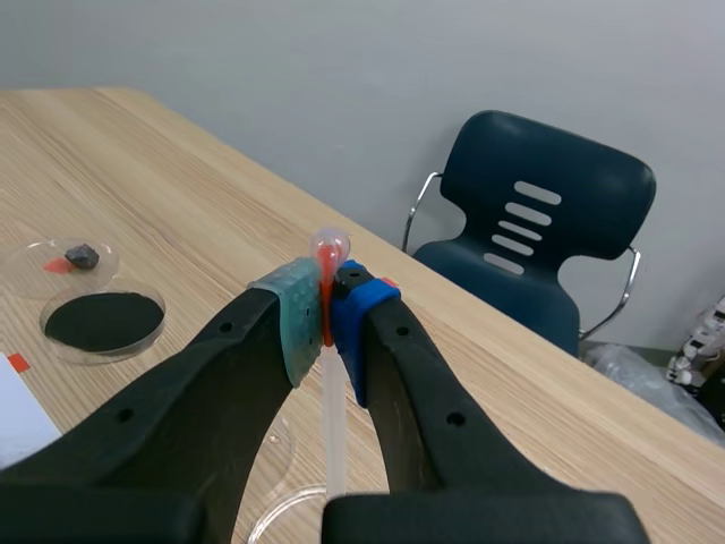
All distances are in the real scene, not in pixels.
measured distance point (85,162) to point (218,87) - 55.0 centimetres.
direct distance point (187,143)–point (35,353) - 43.3 centimetres.
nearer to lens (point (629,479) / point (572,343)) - Point (629,479).
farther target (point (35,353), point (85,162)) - Point (85,162).
